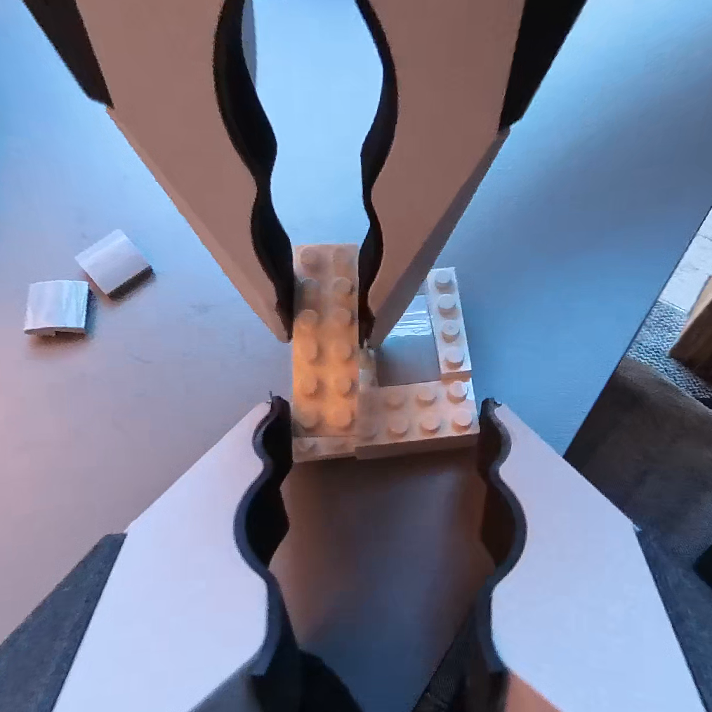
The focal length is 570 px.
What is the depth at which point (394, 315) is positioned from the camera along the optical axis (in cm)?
14.2

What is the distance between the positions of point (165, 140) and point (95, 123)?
5.07 inches

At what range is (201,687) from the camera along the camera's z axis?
2.46 inches

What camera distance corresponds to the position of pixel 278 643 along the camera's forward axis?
0.068 metres

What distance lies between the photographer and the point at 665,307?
3.292ft

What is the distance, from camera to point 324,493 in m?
0.144

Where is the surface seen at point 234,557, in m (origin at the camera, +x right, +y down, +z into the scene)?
(-0.019, 0.032, 0.084)

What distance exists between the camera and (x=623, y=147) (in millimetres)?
197

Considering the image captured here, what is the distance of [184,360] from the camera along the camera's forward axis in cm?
16.9

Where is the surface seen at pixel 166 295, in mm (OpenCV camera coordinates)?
(-57, -15, 181)

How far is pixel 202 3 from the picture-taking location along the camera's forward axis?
0.097m

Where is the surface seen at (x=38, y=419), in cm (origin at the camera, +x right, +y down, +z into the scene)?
(-8.8, 2.0, 16.2)

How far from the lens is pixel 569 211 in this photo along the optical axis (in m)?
0.185
